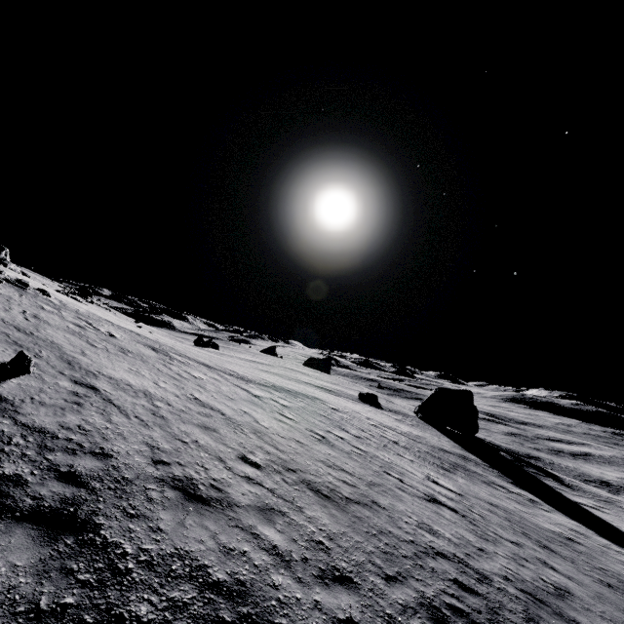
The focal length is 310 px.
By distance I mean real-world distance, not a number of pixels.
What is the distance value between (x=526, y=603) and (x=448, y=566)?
6.83 ft

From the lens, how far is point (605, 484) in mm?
71250

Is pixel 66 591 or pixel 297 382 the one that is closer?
pixel 66 591

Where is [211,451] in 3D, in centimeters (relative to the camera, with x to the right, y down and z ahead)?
(-299, 415, 925)

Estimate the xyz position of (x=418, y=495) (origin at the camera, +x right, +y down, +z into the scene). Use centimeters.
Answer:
(431, 742, 1259)

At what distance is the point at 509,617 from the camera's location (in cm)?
727

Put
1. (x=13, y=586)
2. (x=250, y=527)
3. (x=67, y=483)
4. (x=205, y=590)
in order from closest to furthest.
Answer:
(x=13, y=586), (x=205, y=590), (x=67, y=483), (x=250, y=527)

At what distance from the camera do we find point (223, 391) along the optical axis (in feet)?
53.9

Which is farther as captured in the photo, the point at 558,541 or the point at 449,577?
the point at 558,541

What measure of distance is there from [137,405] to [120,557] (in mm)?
6174

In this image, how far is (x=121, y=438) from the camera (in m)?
8.05

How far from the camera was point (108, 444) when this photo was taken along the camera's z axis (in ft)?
24.9

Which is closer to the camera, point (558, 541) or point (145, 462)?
point (145, 462)

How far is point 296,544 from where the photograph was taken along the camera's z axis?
267 inches

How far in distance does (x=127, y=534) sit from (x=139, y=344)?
52.3 feet

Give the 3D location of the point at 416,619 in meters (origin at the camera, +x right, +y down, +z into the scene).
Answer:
(2.03, 5.97, 6.05)

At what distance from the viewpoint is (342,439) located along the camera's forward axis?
54.2ft

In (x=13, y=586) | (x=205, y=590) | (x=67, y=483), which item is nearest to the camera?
(x=13, y=586)

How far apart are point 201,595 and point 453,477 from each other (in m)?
17.8

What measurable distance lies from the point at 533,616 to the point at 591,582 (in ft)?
20.6

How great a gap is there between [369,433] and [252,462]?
1299cm

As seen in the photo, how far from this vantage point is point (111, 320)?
25.7m

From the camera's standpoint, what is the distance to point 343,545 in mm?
7410
